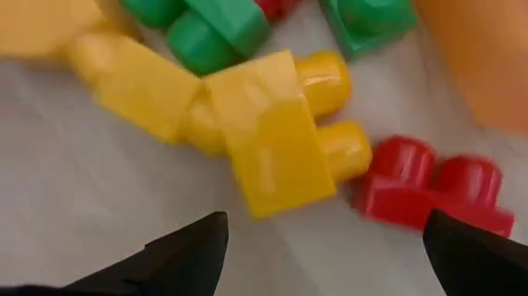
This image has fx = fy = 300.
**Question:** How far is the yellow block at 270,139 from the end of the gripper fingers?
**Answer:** 47 millimetres

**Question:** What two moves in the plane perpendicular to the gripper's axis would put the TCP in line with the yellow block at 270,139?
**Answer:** 23 millimetres left and 20 millimetres up

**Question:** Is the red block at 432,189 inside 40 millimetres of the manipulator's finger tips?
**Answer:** No

